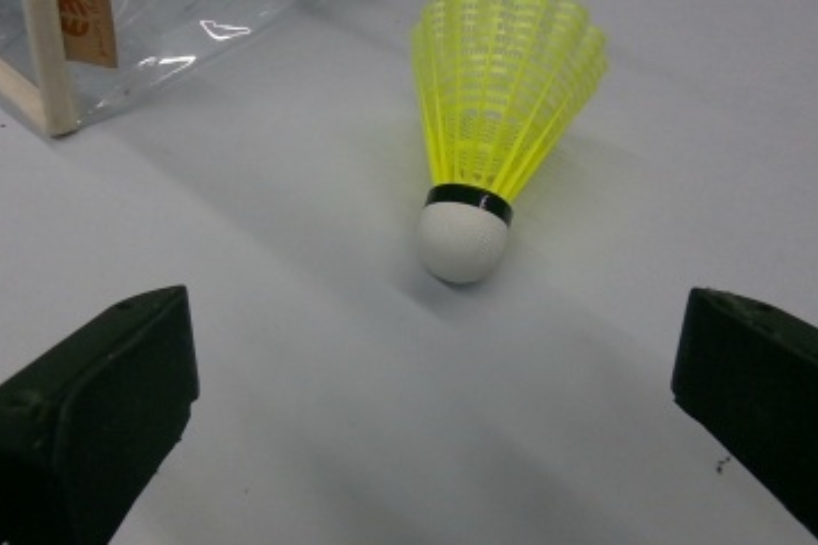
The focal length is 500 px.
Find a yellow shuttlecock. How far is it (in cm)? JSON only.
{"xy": [507, 53], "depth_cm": 14.1}
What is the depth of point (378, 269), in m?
0.157
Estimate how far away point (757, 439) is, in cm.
7.5
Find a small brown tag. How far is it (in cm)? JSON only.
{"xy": [89, 48], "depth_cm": 17.8}
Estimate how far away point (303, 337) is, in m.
0.144
